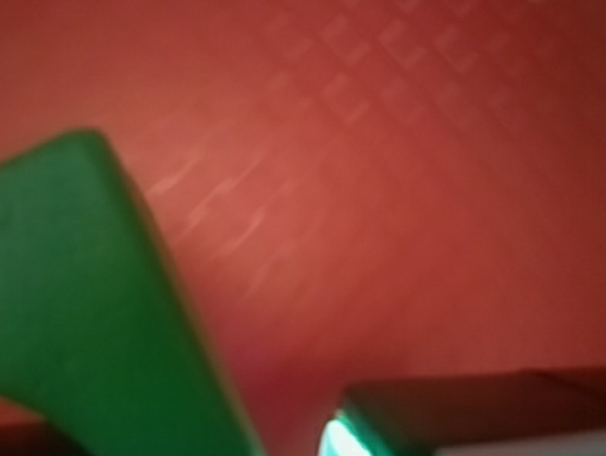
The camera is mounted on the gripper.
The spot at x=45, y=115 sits 9.8 cm from the camera.
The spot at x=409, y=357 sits 11.2 cm from the camera.
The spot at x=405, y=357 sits 11.1 cm from the camera.
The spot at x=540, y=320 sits 11.9 cm from the camera.
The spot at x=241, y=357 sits 10.3 cm from the camera.
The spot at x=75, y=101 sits 10.0 cm from the camera.
